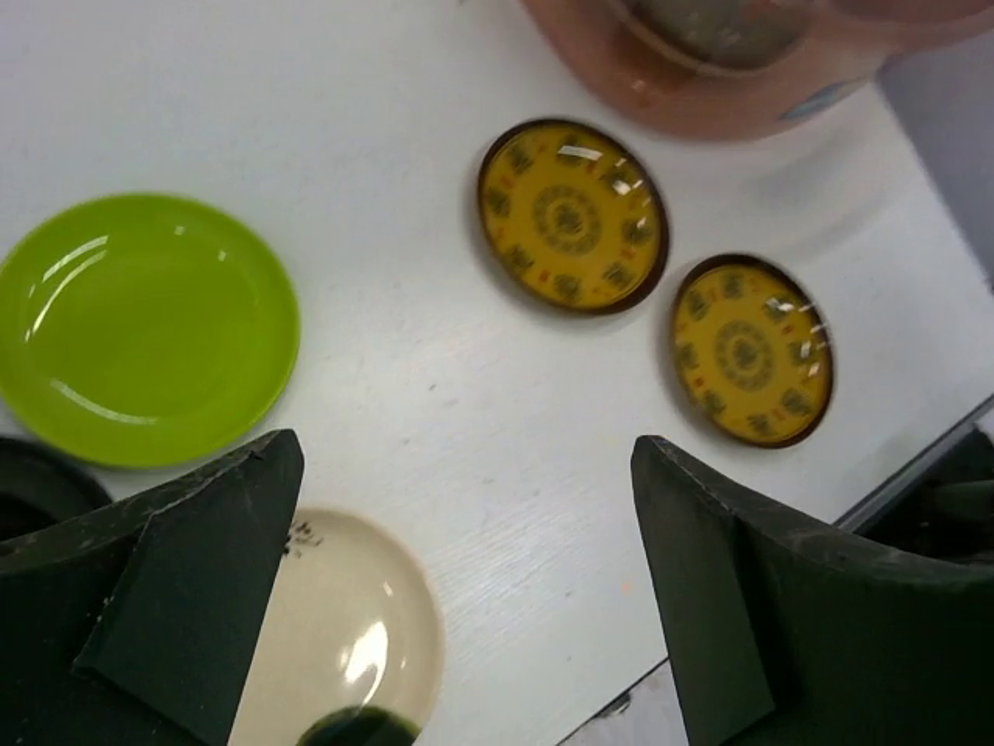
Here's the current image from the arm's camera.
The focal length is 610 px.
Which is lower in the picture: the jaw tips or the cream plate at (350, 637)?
the cream plate at (350, 637)
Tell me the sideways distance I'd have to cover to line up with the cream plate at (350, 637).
7 cm to the left
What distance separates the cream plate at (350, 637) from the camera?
33 cm
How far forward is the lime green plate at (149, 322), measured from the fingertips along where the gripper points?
15 cm
